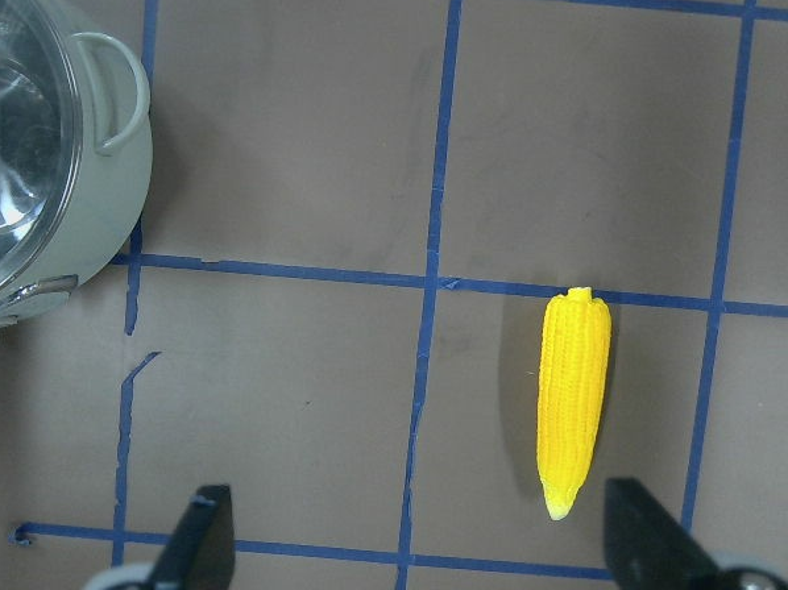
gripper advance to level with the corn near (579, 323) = 0.298 m.
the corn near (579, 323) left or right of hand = Right.
